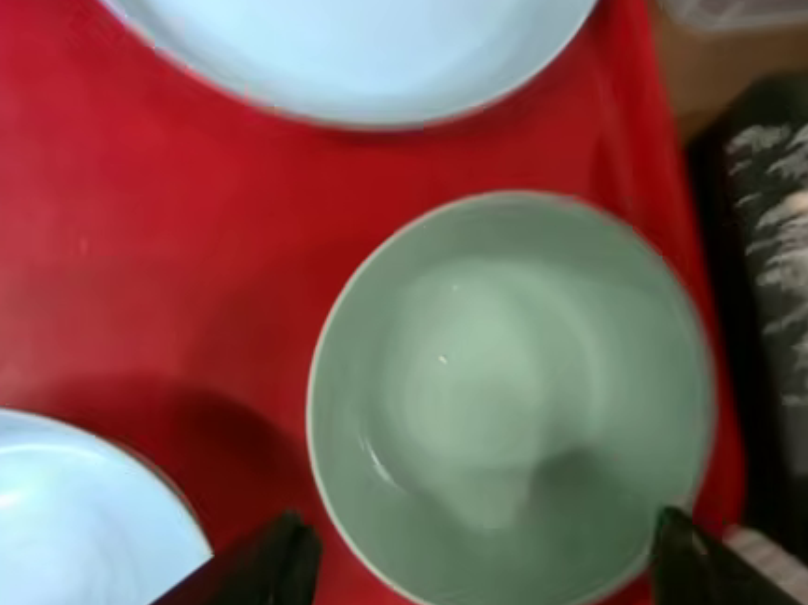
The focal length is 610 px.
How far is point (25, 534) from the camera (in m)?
0.170
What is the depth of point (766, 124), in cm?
24.2
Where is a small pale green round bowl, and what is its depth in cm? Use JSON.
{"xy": [512, 408], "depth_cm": 20.8}
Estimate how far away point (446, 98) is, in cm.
19.7
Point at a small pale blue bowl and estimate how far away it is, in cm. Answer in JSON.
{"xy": [15, 546], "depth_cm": 16.9}
